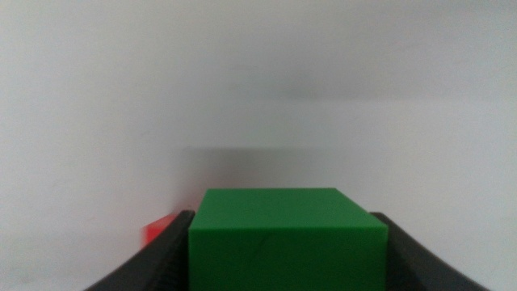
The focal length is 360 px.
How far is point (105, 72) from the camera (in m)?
0.248
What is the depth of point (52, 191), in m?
0.242
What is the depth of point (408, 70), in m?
0.250
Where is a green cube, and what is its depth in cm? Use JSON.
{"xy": [279, 239], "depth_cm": 10.3}
